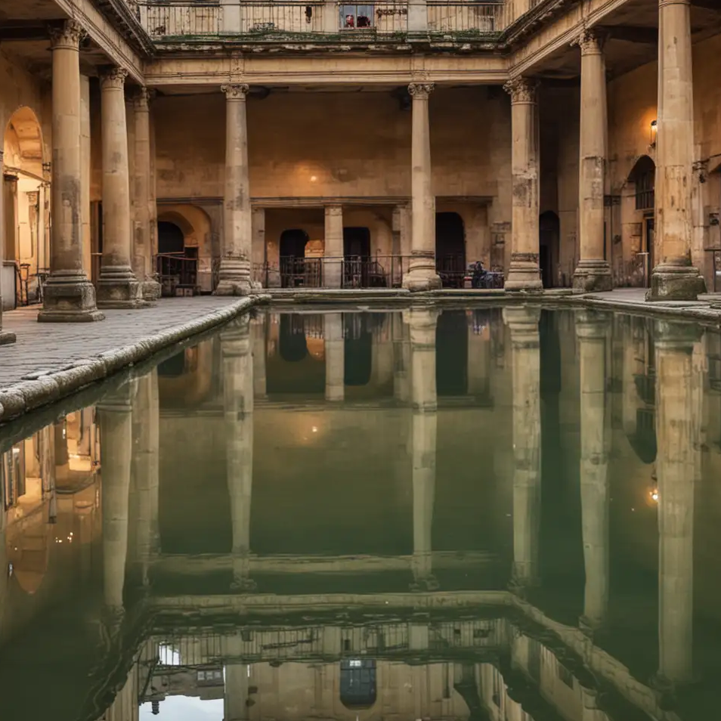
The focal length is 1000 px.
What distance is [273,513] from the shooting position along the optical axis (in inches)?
186

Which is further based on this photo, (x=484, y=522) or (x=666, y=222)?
(x=666, y=222)

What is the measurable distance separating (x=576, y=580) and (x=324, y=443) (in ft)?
10.6

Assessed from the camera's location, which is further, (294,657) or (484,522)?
(484,522)

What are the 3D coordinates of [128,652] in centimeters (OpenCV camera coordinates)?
(-70, 89, 305)

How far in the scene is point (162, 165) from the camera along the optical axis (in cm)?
3431

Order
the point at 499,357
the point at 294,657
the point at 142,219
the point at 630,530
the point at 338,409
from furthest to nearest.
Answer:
the point at 142,219
the point at 499,357
the point at 338,409
the point at 630,530
the point at 294,657

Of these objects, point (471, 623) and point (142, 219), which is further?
point (142, 219)

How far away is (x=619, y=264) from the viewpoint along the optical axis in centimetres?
3070

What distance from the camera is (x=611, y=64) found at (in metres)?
29.8

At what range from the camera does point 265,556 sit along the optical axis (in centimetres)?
400

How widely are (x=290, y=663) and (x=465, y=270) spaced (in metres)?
34.1

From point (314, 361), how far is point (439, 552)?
8.49 meters

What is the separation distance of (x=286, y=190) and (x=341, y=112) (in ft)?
10.7

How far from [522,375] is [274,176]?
25895 millimetres

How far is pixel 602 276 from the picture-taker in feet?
83.8

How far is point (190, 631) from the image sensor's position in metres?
3.24

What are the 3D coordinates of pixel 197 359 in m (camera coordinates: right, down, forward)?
(-2.02, -0.01, 12.53)

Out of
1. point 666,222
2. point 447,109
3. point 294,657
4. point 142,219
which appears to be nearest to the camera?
point 294,657

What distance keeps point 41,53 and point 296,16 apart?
10.9 meters

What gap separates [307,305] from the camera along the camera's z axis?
29.1m

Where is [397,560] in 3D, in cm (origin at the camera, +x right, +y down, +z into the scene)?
(14, 78, 389)

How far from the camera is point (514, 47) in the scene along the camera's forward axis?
2927 cm
